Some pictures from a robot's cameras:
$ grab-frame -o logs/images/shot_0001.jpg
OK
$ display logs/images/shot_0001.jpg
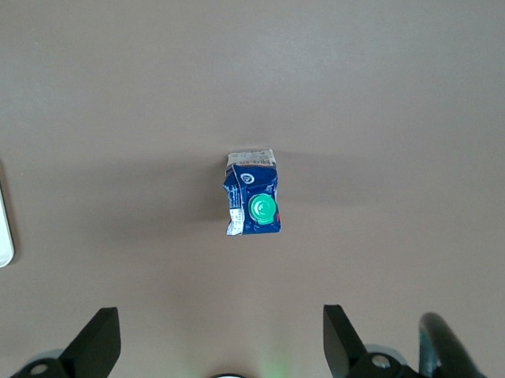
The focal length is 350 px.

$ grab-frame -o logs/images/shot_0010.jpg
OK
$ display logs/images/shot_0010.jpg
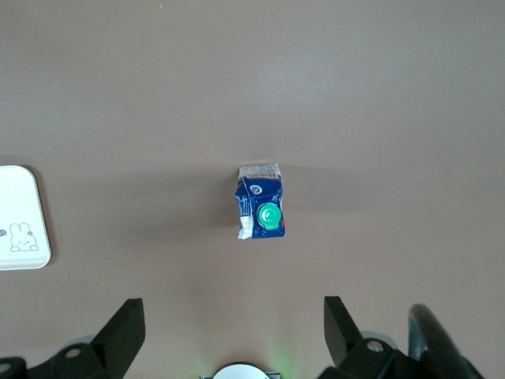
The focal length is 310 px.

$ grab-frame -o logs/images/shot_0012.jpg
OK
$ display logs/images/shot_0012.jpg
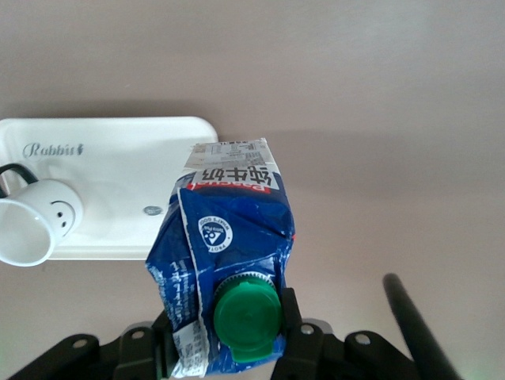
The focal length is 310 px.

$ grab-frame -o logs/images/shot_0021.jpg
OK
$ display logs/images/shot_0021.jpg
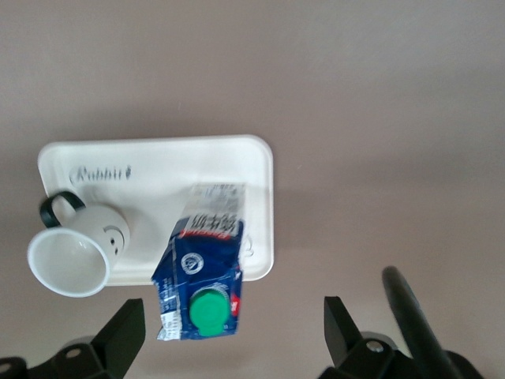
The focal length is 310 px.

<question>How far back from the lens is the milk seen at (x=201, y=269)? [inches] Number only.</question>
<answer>9.3</answer>
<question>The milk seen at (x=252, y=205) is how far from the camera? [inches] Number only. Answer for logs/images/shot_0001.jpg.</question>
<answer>16.0</answer>
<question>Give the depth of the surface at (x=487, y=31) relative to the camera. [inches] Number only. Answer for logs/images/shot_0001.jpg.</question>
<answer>21.5</answer>
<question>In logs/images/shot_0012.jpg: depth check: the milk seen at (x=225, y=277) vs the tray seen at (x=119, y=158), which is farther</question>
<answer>tray</answer>
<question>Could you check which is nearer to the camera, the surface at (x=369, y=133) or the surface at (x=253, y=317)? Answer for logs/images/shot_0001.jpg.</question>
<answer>surface at (x=369, y=133)</answer>
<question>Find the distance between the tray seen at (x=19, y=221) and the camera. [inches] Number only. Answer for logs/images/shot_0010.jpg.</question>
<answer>24.7</answer>
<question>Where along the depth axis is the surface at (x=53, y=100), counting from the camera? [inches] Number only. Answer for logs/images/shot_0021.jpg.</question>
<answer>15.0</answer>
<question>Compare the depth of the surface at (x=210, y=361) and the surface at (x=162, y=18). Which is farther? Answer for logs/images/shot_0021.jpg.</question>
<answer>surface at (x=210, y=361)</answer>
